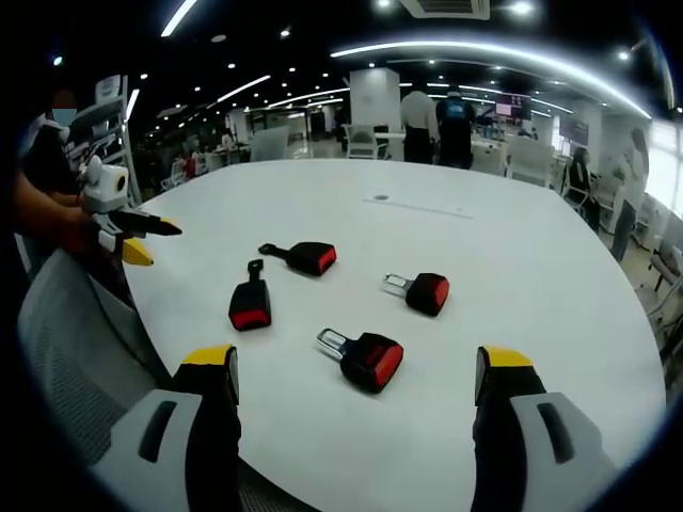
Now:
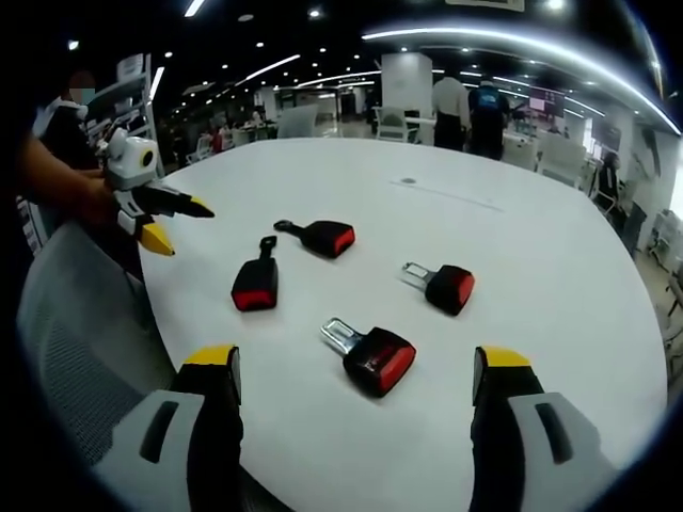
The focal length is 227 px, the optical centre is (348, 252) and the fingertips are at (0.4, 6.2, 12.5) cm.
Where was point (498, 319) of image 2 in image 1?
[477, 317]
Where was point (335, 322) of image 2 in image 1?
[328, 332]
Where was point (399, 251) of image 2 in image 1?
[378, 264]
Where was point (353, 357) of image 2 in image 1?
[349, 359]
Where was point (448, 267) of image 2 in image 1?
[424, 274]
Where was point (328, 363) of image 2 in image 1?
[324, 368]
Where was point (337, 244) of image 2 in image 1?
[321, 263]
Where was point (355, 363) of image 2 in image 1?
[351, 363]
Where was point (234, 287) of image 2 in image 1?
[230, 309]
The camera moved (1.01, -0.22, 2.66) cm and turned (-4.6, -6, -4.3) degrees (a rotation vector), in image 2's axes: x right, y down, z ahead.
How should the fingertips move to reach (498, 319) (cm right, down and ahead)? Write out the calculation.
Same point in image 1: (477, 317)
Lens distortion: too large to triangulate
Depth by eye ≈ 21.5 cm
Right of the camera ≈ 17.7 cm
Down from the camera ≈ 7.9 cm
From the fingertips = (right, down, depth) − fingertips = (17.7, 7.9, 21.5) − (0.4, 6.2, 12.5) = (17.3, 1.7, 9.0) cm
Would the fingertips close on that exact spot? no
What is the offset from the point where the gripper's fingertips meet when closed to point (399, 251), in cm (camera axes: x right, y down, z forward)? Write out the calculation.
Same point in image 1: (378, 264)
Lens distortion: small
Corrected for the turn = (378, 264) rotated by (4.6, 6, 4.3) degrees = (402, 249)
Parallax in x = 402 − 399 = 3 px, too small to triangulate
Depth by eye ≈ 33.5 cm
Right of the camera ≈ 7.7 cm
Down from the camera ≈ -0.1 cm
From the fingertips = (right, down, depth) − fingertips = (7.7, -0.1, 33.5) − (0.4, 6.2, 12.5) = (7.3, -6.3, 21.0) cm
Would the fingertips close on that exact spot? no
